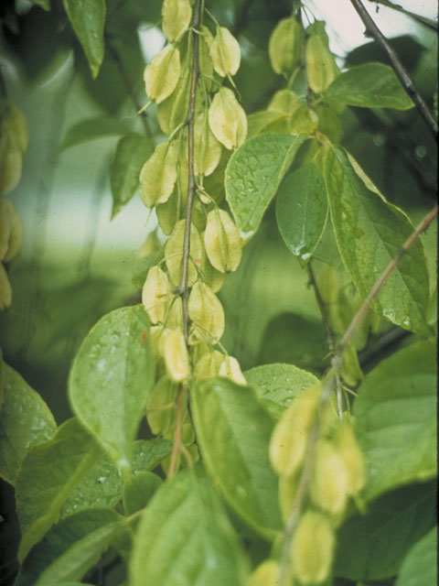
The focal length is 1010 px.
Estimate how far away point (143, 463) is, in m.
0.52
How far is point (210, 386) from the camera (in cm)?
45.0
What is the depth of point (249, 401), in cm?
44.2
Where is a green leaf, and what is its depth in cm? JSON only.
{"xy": [376, 243], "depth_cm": 53.2}
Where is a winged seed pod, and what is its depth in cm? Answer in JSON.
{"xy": [329, 479], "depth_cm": 39.6}
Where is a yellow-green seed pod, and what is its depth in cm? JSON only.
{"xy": [294, 432], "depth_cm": 40.5}
